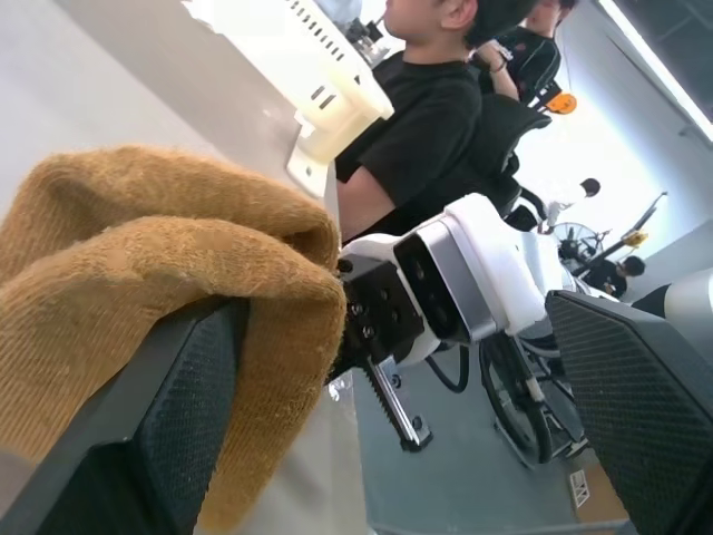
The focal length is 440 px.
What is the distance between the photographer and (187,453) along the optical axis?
67 mm

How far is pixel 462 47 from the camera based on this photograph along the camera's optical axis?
880 mm

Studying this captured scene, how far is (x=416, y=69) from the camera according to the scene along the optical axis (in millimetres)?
883

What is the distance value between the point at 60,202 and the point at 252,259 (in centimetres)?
4.2

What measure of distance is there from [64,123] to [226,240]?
0.188 metres

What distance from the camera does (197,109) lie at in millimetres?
339

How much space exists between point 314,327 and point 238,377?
0.021 meters

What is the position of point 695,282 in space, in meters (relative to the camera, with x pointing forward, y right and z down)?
(0.287, 0.224, 0.008)

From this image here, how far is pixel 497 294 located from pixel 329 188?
1.125 feet

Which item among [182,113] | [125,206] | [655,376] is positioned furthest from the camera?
[182,113]

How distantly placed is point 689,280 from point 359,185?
0.621 m

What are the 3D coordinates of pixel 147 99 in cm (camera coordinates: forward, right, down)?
(29.0, -13.9, -11.3)

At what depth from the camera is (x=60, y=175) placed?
0.090 m

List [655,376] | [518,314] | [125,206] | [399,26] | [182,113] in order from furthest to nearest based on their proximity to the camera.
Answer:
[399,26]
[182,113]
[518,314]
[125,206]
[655,376]

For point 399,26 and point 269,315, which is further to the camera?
point 399,26

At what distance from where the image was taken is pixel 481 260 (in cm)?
14.0

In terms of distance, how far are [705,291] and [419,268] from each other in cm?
23.0

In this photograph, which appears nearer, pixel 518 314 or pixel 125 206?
pixel 125 206

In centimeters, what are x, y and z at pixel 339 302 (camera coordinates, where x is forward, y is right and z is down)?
(10.0, -0.4, 0.7)

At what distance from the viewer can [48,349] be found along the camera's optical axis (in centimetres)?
8.3

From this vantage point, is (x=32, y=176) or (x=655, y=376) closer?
(x=655, y=376)

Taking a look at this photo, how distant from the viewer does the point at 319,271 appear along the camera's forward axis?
0.313ft

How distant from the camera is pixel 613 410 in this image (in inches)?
2.99
